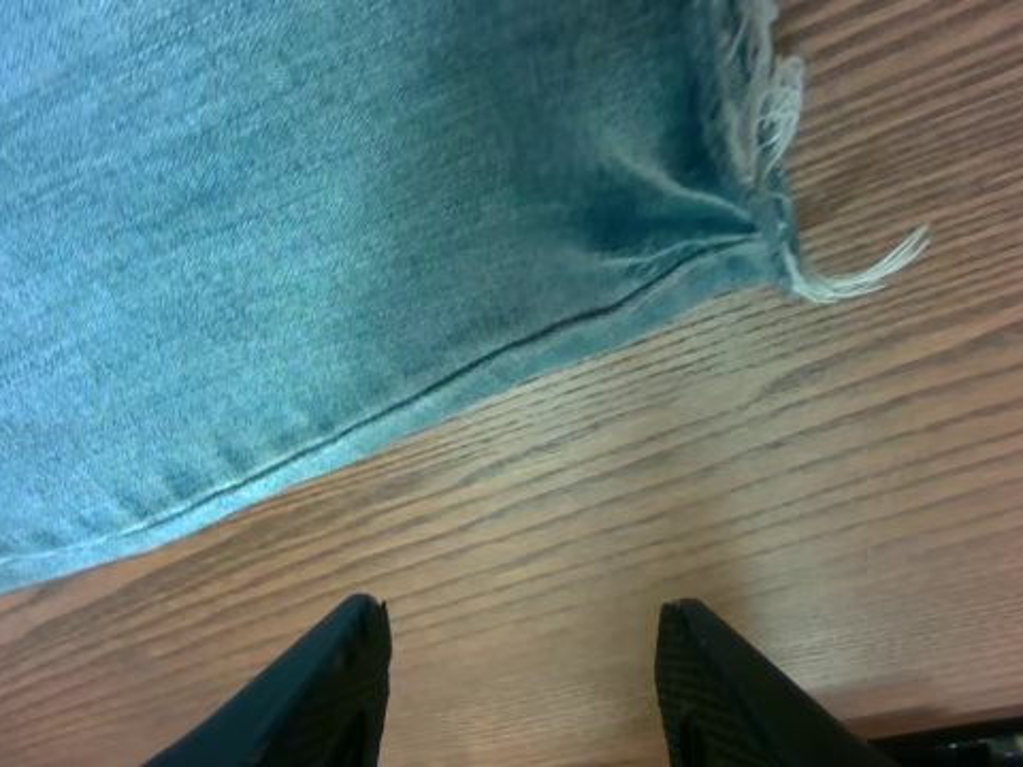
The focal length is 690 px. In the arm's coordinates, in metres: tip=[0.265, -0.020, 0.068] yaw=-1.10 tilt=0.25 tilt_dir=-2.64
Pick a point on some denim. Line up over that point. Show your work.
Denim: pixel (244, 224)
Going straight down, the gripper lands at: (519, 328)
Offset right in the picture ≈ -0.054 m
Offset up in the picture ≈ 0.025 m
Picture right, in the arm's axes = (cos(yaw), sin(yaw)) = (cos(-1.10), sin(-1.10)) = (0.454, -0.891)
Picture up, in the arm's axes = (-sin(yaw), cos(yaw)) = (0.891, 0.454)
Move = offset right * picture right + offset up * picture up = -0.054 * (0.454, -0.891) + 0.025 * (0.891, 0.454) = (-0.002, 0.059) m
New position = tip + move = (0.265, -0.020) + (-0.002, 0.059) = (0.263, 0.039) m
Length of the move = sqrt((-0.002)^2 + 0.059^2) = 0.059 m
Lined up already (within 0.02 m)? 0.059 >= 0.02, so no
